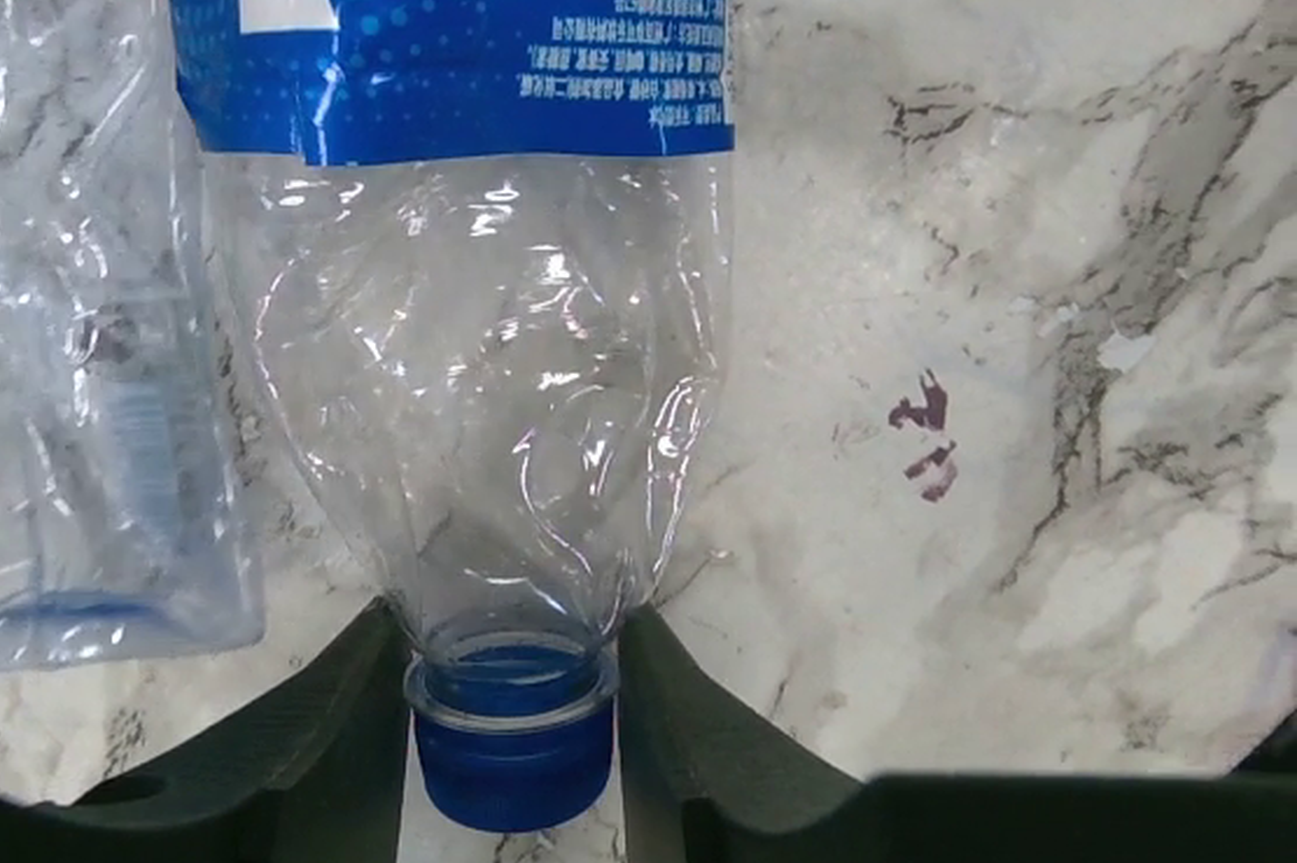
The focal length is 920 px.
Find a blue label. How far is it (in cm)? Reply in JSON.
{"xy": [330, 47], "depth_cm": 9.3}
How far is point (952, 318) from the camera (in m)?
0.149
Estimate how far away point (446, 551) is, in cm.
12.9
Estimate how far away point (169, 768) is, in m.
0.081
